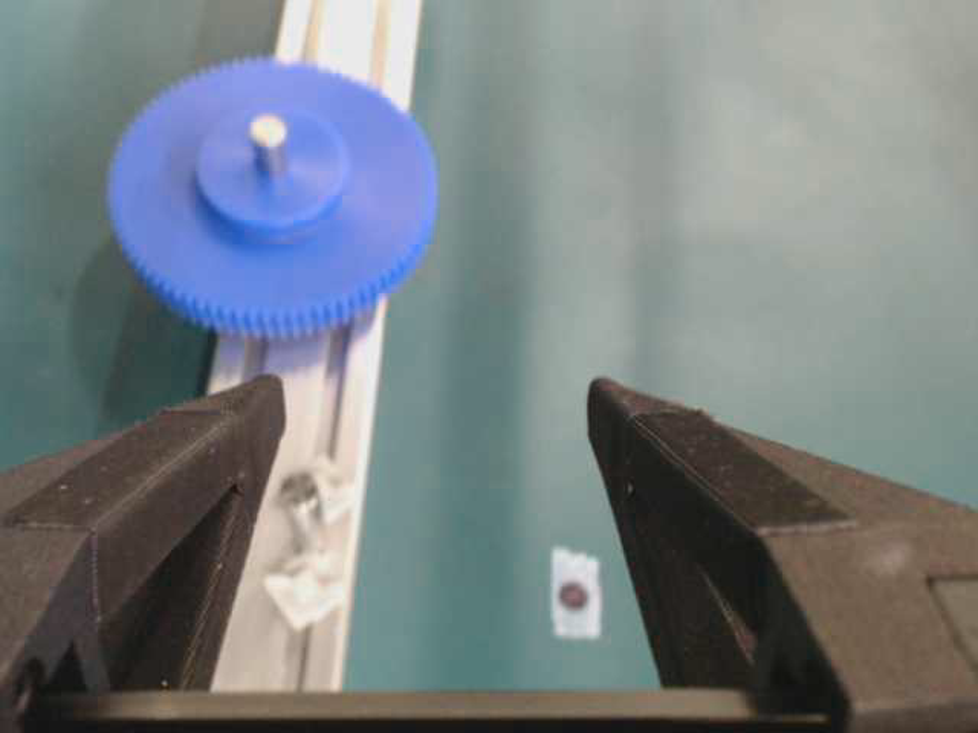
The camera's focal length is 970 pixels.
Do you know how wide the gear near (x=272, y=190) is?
11.6 centimetres
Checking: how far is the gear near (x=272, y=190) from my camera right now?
33.9 centimetres
